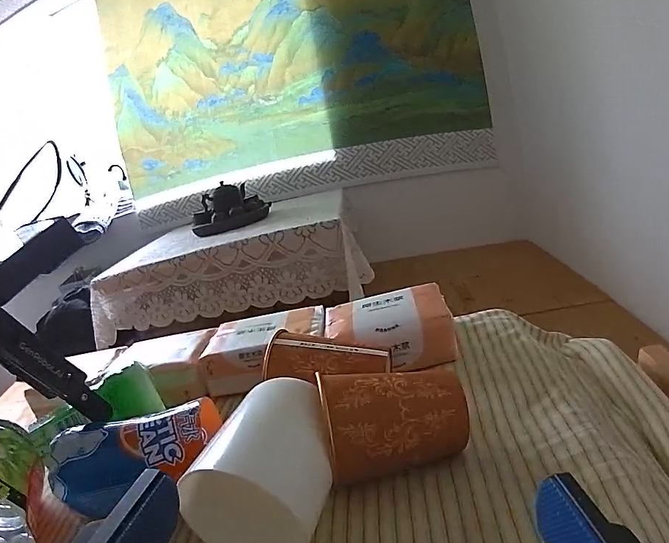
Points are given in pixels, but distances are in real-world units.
The spot at <34, 101> and the spot at <636, 275> are 10.3 ft apart.
The spot at <559, 383> sits 1.0 ft from the camera.
The spot at <239, 194> sits 4.5 ft from the camera.
Of the spot at <636, 275> and the spot at <419, 62>, the one farther from the camera is the spot at <419, 62>.
From the lens, the spot at <34, 101> is about 7.3 ft away.
The distance from the camera to the spot at <507, 173> is 5.6 ft.
